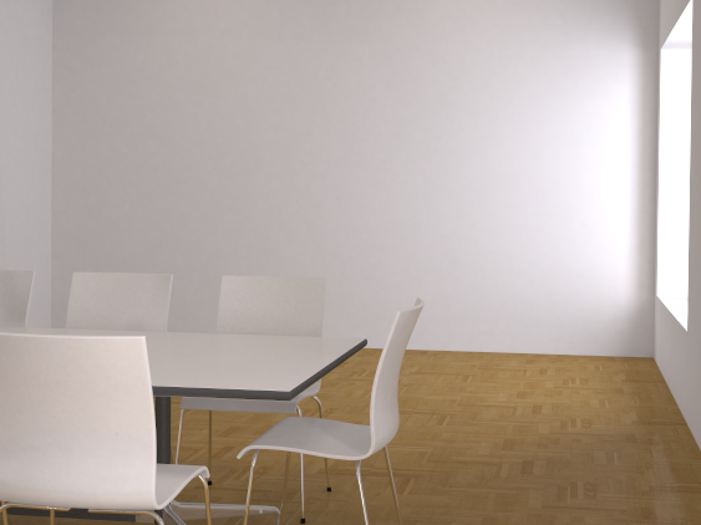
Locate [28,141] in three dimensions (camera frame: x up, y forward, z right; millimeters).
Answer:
(1022, 9353, -2702)

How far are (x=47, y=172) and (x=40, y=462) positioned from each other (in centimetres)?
710

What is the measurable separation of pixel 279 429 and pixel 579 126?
5685 millimetres

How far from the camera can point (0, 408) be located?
301 cm

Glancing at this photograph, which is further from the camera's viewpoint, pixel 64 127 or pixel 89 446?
pixel 64 127

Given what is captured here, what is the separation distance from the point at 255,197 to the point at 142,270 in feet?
3.93

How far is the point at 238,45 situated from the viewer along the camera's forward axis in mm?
9381

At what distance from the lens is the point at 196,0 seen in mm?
9436

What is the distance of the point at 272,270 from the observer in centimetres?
944

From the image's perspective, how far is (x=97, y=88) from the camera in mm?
9654

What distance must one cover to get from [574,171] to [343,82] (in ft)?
6.76

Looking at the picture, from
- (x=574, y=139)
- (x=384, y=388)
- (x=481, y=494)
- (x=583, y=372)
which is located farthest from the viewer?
(x=574, y=139)

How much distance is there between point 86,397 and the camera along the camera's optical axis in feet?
9.58

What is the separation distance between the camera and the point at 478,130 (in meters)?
9.02

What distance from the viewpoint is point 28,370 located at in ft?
9.59

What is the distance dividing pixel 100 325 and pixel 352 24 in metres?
4.88

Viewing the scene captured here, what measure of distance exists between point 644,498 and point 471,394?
2.48m

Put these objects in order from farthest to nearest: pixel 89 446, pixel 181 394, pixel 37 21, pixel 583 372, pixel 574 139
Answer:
pixel 37 21 → pixel 574 139 → pixel 583 372 → pixel 181 394 → pixel 89 446

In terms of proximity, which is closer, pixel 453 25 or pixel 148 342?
pixel 148 342

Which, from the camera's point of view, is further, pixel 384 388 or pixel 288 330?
pixel 288 330

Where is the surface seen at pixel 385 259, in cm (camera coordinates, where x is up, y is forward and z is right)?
(3, 924, 29)

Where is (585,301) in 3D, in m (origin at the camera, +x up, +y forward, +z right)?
(-0.32, 8.93, 1.92)

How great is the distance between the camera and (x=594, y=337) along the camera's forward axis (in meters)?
8.93
